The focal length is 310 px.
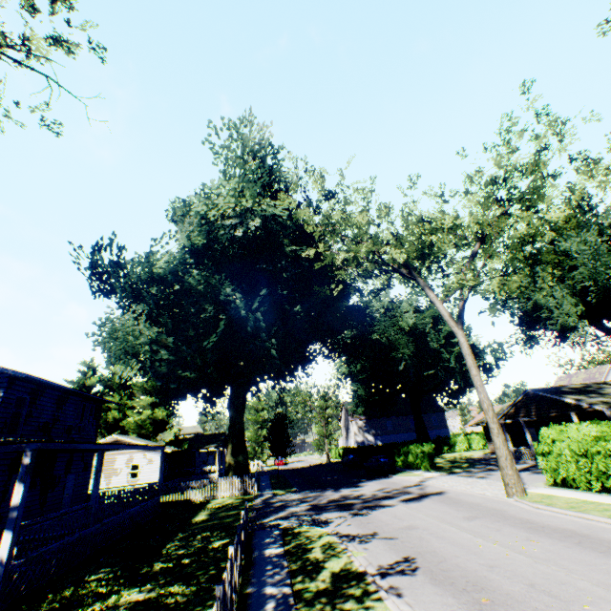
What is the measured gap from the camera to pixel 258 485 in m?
32.0

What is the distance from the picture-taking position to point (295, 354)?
88.1ft

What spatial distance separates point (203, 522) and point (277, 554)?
924 centimetres

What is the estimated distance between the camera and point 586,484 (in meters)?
14.8

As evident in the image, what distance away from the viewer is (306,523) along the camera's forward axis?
1465 centimetres

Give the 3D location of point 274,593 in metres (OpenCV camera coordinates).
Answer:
(-0.80, 7.38, 7.84)

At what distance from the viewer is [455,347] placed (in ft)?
154

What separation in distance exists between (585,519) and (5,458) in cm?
2521

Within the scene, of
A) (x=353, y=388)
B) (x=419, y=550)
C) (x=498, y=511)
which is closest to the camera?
(x=419, y=550)

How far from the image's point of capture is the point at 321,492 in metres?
23.6

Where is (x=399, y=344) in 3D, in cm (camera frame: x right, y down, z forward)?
(1411, 580, 4584)

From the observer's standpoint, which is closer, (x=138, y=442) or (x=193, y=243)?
(x=193, y=243)

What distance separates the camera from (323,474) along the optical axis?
36.2m

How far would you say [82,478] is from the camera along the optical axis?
2136cm

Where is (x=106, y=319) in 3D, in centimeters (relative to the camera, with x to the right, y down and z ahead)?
(-1923, 134, 2952)

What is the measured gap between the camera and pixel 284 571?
9.14m

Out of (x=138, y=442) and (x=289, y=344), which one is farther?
(x=138, y=442)

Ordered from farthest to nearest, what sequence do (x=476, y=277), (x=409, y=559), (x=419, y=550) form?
(x=476, y=277), (x=419, y=550), (x=409, y=559)

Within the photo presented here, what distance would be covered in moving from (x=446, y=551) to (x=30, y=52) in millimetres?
28310

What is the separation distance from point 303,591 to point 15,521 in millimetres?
8934

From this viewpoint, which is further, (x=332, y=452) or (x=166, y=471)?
(x=332, y=452)

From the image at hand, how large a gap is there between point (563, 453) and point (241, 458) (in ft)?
80.1

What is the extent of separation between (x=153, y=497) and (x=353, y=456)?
2619 centimetres
